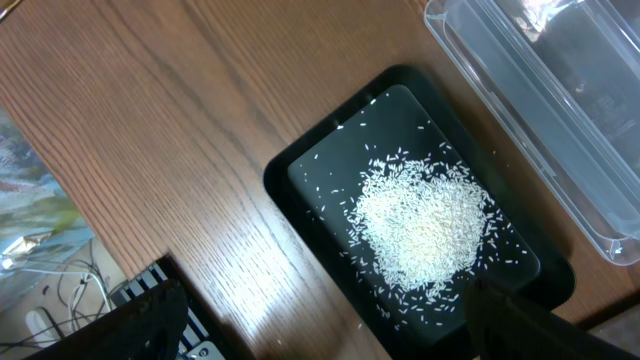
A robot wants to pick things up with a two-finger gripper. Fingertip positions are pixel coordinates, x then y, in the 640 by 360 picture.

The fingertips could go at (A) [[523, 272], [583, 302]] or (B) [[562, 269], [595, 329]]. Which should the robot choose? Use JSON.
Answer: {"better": "A", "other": "finger_hits_object"}

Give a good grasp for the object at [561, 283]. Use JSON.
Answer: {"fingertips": [[537, 254], [569, 314]]}

